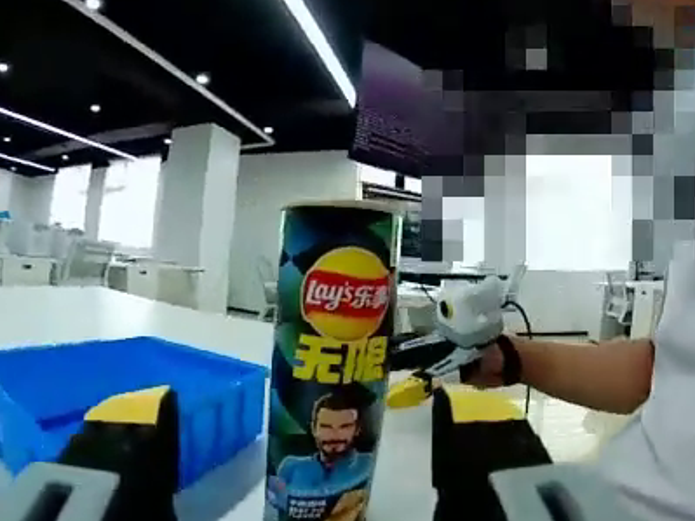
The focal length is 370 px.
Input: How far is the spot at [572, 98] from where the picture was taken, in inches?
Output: 113.9 in.
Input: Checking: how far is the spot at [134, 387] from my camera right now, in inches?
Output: 13.2 in.
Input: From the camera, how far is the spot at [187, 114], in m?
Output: 4.091 m.
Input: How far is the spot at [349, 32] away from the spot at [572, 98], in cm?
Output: 228.2 cm.
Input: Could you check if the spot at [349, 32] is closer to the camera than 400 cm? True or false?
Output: True.
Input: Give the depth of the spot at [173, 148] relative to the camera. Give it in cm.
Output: 429.5 cm.
